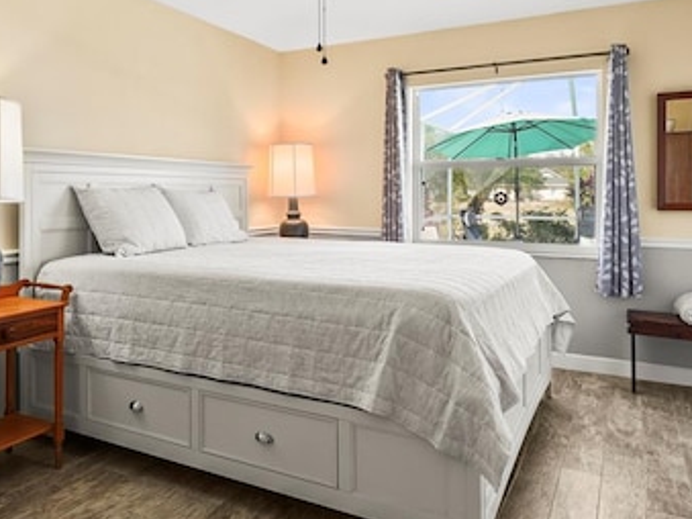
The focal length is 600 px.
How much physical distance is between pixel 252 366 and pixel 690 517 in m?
1.72

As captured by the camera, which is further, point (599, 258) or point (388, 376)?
point (599, 258)

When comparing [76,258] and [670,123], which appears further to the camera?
[670,123]

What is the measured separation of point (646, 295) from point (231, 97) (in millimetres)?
3269

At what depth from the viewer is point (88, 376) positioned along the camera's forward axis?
274 centimetres

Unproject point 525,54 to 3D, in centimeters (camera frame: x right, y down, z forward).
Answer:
(128, -151, 444)

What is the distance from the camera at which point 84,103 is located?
10.8ft

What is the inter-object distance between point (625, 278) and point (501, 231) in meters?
0.92

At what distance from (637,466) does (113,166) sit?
3066mm

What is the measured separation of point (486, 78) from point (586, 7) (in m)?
0.79

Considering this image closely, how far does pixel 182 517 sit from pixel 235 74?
343 centimetres

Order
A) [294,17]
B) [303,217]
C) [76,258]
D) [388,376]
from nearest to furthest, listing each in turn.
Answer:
[388,376] < [76,258] < [294,17] < [303,217]

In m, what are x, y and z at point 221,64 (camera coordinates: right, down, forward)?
(-0.98, -1.52, 4.48)

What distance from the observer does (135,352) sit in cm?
257

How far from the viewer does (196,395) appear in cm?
249

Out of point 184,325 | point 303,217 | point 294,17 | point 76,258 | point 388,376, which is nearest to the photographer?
point 388,376

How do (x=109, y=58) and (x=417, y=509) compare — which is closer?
(x=417, y=509)

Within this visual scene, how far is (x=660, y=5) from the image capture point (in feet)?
13.3

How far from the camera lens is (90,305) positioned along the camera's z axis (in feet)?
8.80

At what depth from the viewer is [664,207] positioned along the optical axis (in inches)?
166

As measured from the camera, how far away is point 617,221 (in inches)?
165

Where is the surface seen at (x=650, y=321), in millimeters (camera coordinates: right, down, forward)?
(1801, 353, 3940)

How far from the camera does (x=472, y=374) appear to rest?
6.48 feet
